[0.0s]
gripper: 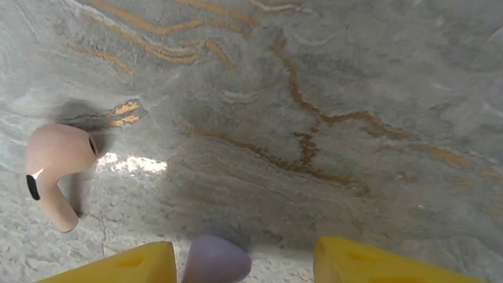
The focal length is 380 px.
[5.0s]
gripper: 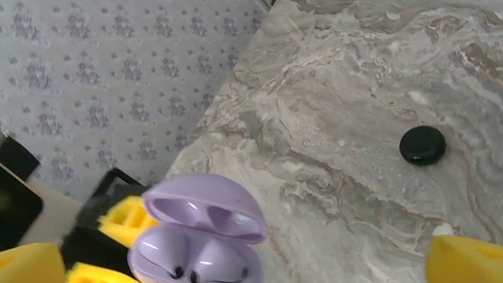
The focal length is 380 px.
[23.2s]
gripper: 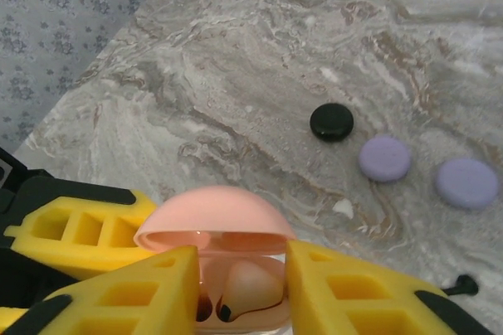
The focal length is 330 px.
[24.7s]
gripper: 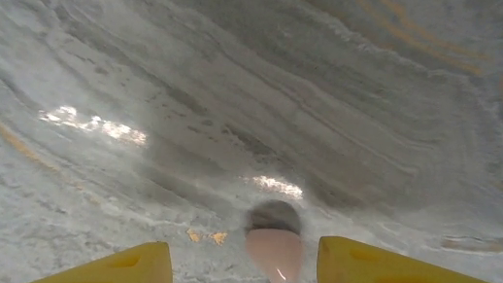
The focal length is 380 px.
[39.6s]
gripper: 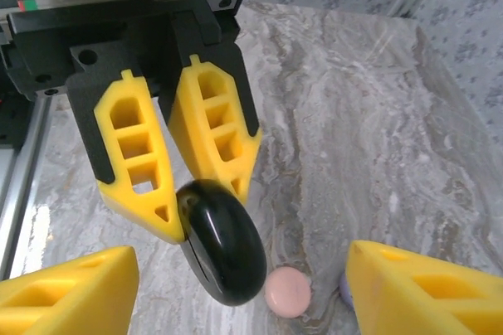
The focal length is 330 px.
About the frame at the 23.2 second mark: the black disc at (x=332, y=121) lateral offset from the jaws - 104 millimeters to the right
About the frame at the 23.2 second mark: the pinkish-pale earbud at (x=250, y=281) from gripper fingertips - 7 millimeters
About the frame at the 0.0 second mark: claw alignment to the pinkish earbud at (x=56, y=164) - 46 millimeters to the left, 21 millimeters up
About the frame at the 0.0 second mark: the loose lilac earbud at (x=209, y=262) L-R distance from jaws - 9 millimeters to the left
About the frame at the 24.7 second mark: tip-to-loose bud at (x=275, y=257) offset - 8 millimeters to the right, 7 millimeters down, 6 millimeters forward
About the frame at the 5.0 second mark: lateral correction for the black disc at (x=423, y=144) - right
